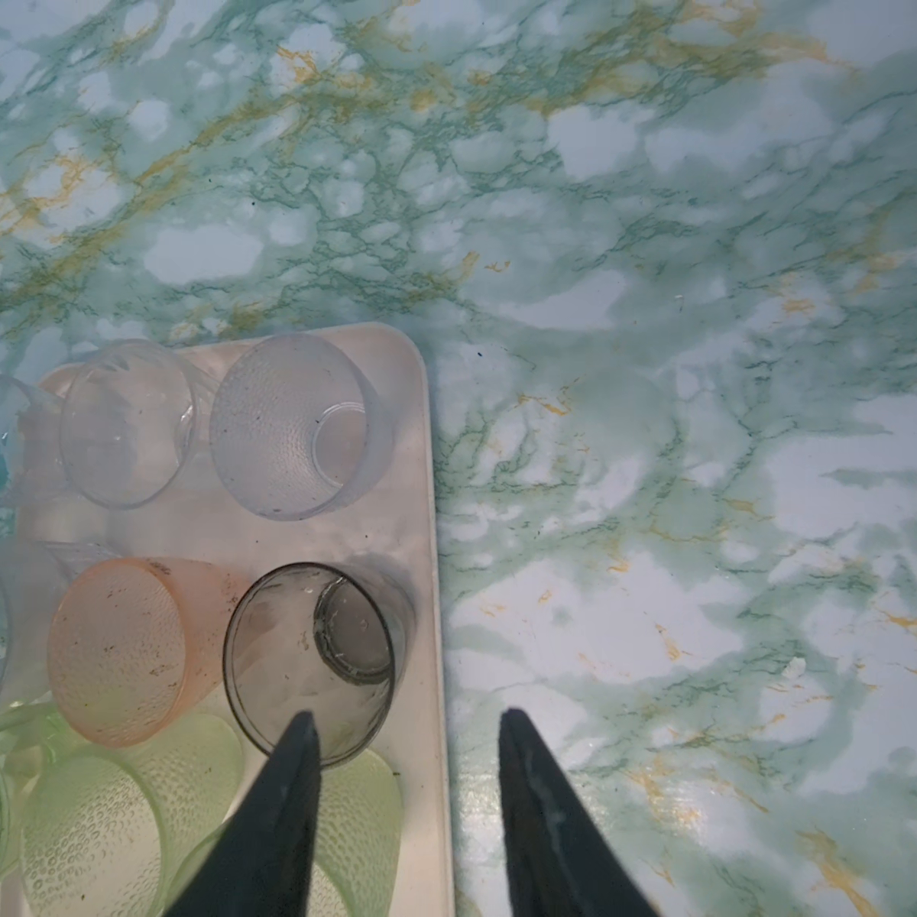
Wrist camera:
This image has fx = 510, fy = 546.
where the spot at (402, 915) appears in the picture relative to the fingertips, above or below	below
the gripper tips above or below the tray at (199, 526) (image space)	below
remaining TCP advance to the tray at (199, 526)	7.6 in
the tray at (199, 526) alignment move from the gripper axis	4.7 in to the left / 3.6 in down
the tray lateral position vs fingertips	4.7 in to the left
